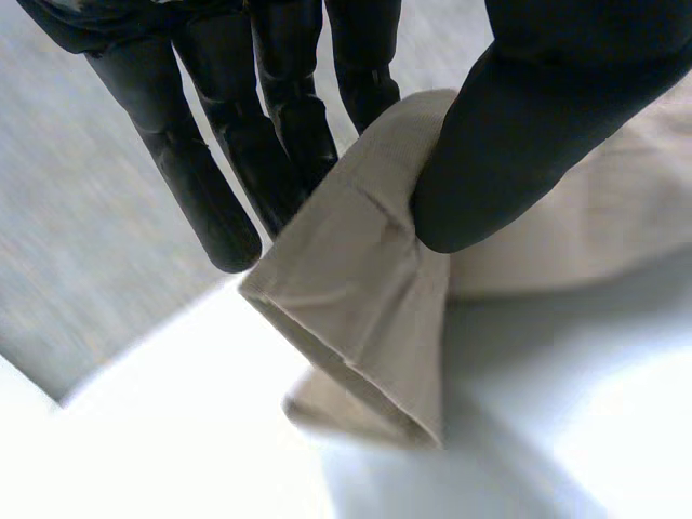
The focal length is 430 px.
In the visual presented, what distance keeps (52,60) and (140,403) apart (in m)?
0.456

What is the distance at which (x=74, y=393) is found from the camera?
0.634 metres

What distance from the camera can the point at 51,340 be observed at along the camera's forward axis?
627mm

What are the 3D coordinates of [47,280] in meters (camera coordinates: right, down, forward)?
(-0.432, 0.025, 0.606)

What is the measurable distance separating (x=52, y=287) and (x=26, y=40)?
12.88 inches

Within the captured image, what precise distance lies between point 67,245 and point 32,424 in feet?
0.807

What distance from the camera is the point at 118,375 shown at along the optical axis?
0.602 metres

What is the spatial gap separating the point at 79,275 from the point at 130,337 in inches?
4.76

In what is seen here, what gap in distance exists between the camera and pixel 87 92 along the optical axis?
0.569 meters

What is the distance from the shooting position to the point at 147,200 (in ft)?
2.050

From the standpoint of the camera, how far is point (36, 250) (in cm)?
59.3

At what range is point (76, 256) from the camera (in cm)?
61.1

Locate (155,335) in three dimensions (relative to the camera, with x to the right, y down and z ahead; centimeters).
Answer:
(-29.8, 11.3, 65.7)

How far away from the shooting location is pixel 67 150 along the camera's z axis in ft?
1.895

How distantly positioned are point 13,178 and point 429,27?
66.5cm

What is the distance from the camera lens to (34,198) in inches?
22.75

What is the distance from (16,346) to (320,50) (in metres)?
0.633

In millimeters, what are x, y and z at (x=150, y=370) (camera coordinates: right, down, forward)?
(-258, 141, 554)
